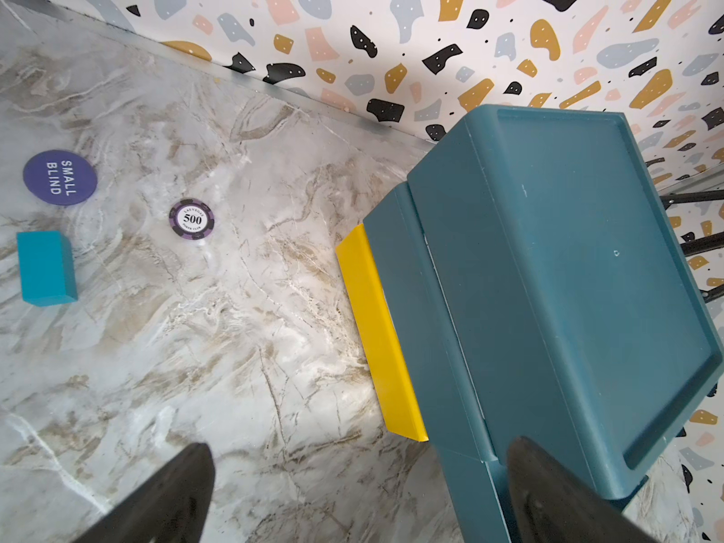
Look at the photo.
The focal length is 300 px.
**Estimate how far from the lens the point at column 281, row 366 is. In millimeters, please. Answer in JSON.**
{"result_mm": 304}

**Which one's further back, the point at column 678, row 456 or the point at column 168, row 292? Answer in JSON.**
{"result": "point at column 678, row 456"}

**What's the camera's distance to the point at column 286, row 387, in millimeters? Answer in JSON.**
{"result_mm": 301}

